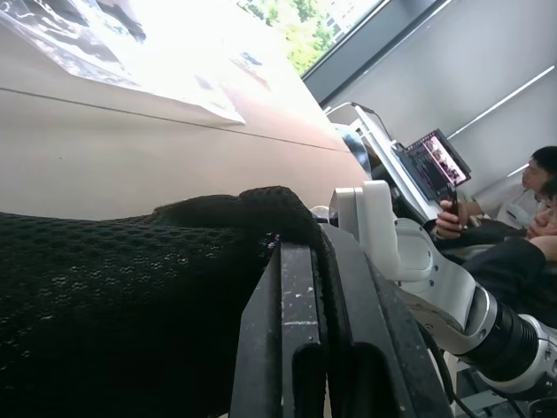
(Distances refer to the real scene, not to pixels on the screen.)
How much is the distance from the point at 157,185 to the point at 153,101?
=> About 8.4 cm
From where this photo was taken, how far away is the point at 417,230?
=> About 22.6 cm
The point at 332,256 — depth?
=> About 7.8 cm
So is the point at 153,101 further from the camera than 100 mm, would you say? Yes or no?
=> Yes
